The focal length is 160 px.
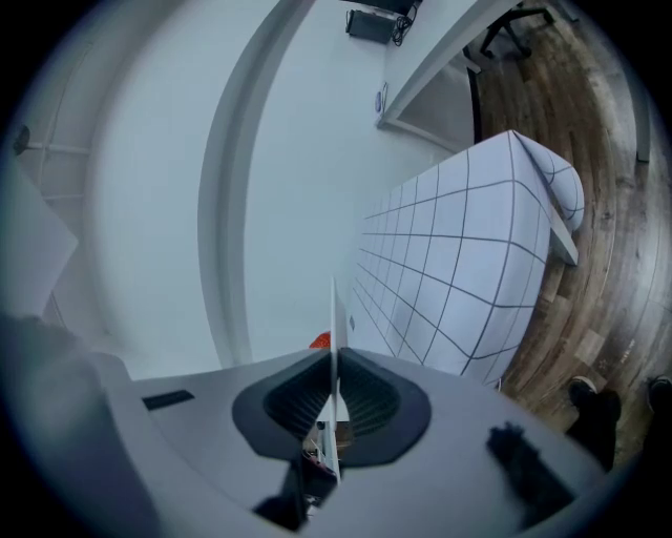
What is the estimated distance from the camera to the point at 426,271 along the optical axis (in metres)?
0.250

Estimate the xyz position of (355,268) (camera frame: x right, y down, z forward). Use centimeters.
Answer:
(8.4, 1.5, 71.4)

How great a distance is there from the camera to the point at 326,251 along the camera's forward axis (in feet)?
2.457

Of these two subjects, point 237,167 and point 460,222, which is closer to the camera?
point 460,222

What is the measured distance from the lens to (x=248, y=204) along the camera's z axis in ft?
2.156

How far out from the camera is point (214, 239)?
65.7 centimetres

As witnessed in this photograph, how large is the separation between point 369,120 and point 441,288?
2.697ft

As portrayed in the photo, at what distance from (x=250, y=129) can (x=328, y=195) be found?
51.0 centimetres

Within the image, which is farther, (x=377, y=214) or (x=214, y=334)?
(x=214, y=334)

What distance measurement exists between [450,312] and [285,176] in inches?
29.88

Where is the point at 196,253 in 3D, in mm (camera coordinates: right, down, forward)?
(-604, -49, 552)

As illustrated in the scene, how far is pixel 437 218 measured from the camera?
234 millimetres

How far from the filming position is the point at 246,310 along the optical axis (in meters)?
0.798

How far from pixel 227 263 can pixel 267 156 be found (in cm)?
55.8

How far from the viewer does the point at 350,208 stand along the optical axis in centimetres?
70.4

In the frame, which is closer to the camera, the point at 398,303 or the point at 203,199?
the point at 398,303

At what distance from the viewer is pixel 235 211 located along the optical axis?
660 mm
